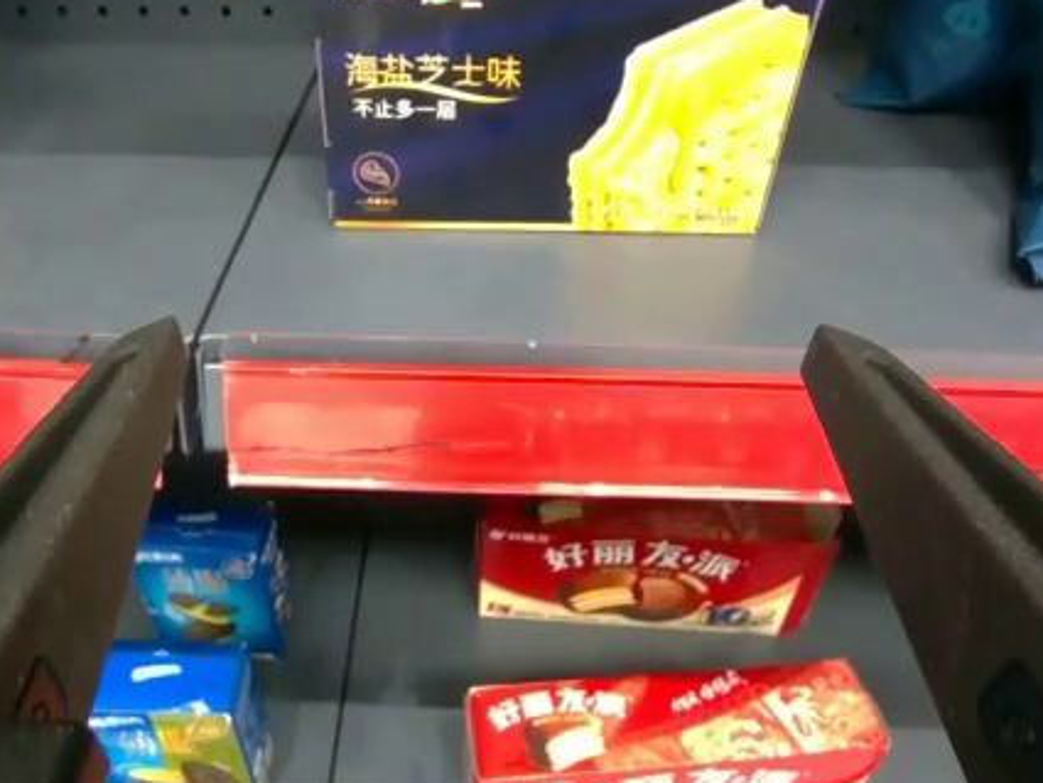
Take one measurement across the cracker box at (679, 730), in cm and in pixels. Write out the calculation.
Actual size ~ 24.7 cm
Edges: (469, 730), (884, 730)
Size in the image = 884 - 469 = 415 px
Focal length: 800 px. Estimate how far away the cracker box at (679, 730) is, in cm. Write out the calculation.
Distance from the camera = focal length * actual size / size in the image = 800 * 24.7 / 415 = 47.6 cm
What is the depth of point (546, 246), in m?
0.303
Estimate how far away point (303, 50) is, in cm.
46.6
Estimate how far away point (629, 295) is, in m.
0.277
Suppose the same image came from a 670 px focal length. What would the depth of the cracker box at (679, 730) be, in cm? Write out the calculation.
Distance from the camera = focal length * actual size / size in the image = 670 * 24.7 / 415 = 39.9 cm
